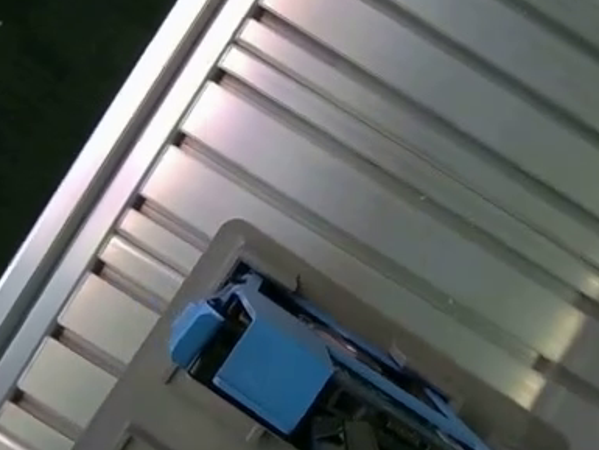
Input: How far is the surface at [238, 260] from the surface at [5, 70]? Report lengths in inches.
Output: around 41 inches
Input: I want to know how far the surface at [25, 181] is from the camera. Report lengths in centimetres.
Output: around 114 centimetres
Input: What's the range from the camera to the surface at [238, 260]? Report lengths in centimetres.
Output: around 31 centimetres
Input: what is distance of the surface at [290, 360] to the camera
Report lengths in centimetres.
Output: around 17 centimetres
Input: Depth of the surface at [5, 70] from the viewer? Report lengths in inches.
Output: around 45 inches
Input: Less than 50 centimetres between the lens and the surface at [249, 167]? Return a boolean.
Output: true
